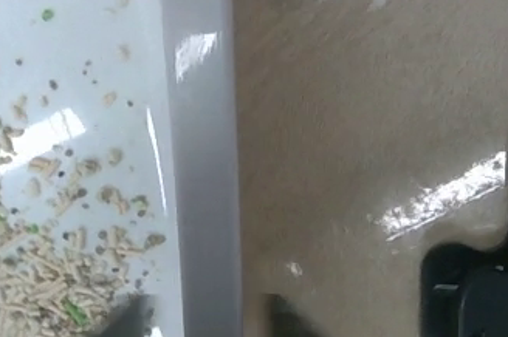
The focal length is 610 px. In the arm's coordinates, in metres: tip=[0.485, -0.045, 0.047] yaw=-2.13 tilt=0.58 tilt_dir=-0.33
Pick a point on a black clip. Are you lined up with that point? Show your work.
Black clip: pixel (507, 309)
Going straight down, the gripper lands at: (223, 263)
Offset right in the image: about 0.077 m
Offset up in the image: about -0.004 m
Image right, in the arm's axes = (cos(yaw), sin(yaw)) = (cos(-2.13), sin(-2.13)) = (-0.531, -0.848)
Image up, in the arm's axes = (-sin(yaw), cos(yaw)) = (0.848, -0.531)
Move = offset right * image right + offset up * image up = 0.077 * (-0.531, -0.848) + (-0.004) * (0.848, -0.531) = (-0.044, -0.063) m
Goal = tip + move = (0.485, -0.045) + (-0.044, -0.063) = (0.441, -0.108) m
Length of the move = sqrt((-0.044)^2 + (-0.063)^2) = 0.077 m
Lined up (within 0.02 m)? 0.077 >= 0.02, so no
